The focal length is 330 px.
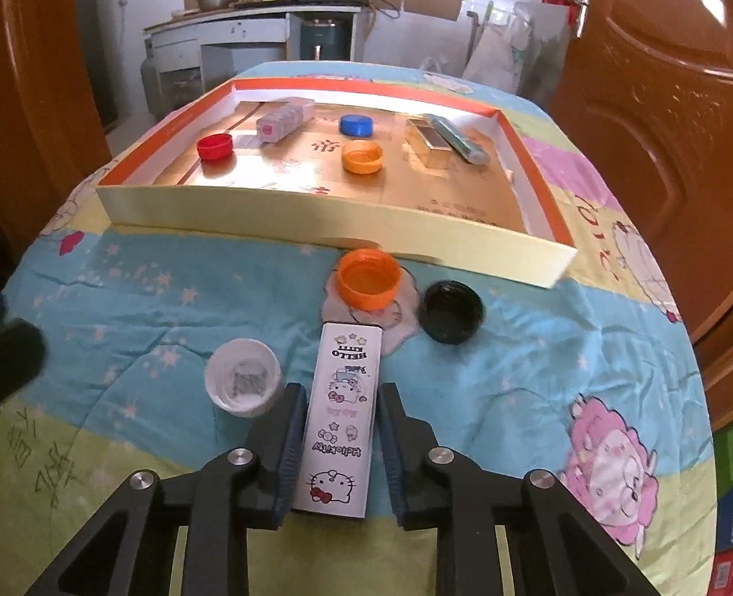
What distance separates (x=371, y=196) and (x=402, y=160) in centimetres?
5.8

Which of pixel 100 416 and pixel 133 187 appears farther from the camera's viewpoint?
pixel 133 187

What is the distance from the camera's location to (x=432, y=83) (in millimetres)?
439

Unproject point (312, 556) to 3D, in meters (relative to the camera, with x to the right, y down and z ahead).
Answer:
(-0.017, 0.090, 0.088)

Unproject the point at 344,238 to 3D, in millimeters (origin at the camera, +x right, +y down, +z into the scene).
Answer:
(-12, -31, 173)

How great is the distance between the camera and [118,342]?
12.8cm

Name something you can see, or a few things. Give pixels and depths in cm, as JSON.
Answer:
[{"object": "orange cap", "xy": [368, 278], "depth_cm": 16.1}, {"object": "shallow orange-rimmed box lid", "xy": [539, 255], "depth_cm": 16.1}, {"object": "black cap", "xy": [451, 311], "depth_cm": 15.0}, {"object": "cartoon-print cloth", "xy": [136, 289], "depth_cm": 14.8}, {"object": "white cap", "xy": [243, 376], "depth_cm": 12.3}, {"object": "white Hello Kitty box", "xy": [342, 416], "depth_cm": 11.3}]

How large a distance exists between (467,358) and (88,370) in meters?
0.182

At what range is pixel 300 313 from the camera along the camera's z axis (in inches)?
5.93

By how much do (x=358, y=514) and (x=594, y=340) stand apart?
15.7 cm

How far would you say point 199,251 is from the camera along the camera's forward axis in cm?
17.0

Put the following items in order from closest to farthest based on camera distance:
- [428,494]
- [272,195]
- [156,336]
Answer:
[428,494]
[156,336]
[272,195]

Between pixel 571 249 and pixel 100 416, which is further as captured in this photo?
pixel 571 249

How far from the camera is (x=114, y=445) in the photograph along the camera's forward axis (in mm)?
99

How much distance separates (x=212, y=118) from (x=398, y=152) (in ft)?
0.640

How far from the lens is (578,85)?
643 millimetres

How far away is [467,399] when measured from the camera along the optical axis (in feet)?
0.433

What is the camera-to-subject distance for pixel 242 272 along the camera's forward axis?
16.3 centimetres
